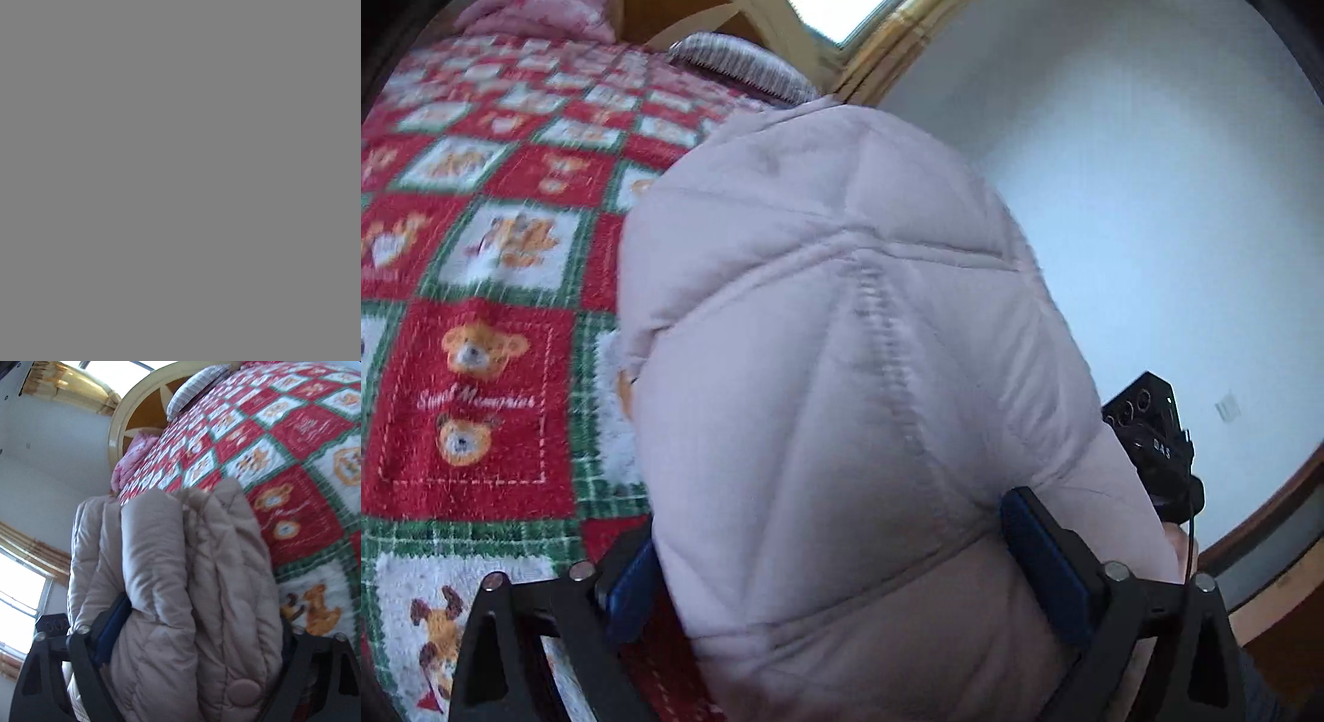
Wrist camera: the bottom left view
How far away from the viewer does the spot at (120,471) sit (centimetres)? Around 133.0 centimetres.
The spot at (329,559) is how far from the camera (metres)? Around 0.071 metres.
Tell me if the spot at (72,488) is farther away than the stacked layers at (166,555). Yes.
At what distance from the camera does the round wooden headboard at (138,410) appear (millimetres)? Around 1239 millimetres.
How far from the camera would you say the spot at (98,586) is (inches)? Around 3.8 inches.
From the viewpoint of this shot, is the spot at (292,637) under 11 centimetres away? Yes.
